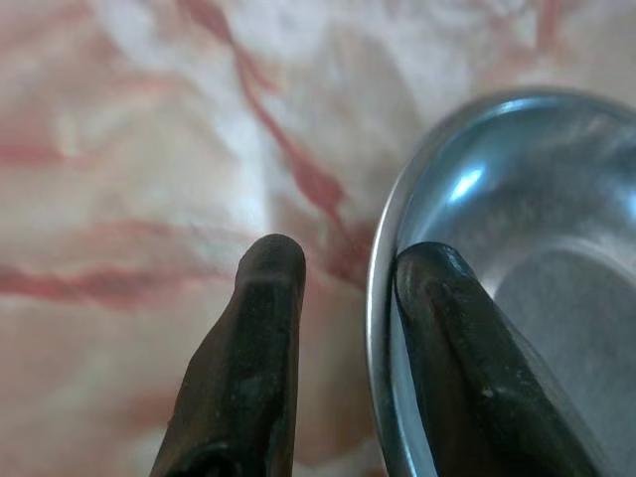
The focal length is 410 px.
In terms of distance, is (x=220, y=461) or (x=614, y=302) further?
(x=614, y=302)

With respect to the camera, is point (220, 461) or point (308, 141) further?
point (308, 141)

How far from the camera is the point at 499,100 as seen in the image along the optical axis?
0.124 m

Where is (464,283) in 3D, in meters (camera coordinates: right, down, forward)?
(0.026, 0.008, 0.075)

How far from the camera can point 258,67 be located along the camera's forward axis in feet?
0.523

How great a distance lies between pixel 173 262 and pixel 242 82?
0.074m

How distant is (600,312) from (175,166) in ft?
0.525

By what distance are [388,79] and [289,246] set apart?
113mm

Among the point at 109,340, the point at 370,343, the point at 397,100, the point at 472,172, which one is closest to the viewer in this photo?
the point at 370,343

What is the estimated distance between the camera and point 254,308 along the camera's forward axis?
71 millimetres

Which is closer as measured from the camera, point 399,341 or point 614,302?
point 399,341

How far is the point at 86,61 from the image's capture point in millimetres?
145

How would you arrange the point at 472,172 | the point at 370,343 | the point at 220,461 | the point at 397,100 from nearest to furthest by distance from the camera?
1. the point at 220,461
2. the point at 370,343
3. the point at 472,172
4. the point at 397,100

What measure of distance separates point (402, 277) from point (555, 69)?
210mm

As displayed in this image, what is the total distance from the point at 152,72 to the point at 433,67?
12.2 cm

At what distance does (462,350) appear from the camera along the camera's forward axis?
0.064m

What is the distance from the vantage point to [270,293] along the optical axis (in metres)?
0.076

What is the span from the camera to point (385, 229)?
3.69 inches

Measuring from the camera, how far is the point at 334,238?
14.9 cm

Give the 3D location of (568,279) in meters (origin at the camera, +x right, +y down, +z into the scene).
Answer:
(0.091, 0.015, 0.149)

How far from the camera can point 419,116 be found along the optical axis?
17.4cm

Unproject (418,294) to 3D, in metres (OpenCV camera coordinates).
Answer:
(0.019, 0.011, 0.079)

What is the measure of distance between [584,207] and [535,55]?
0.116m
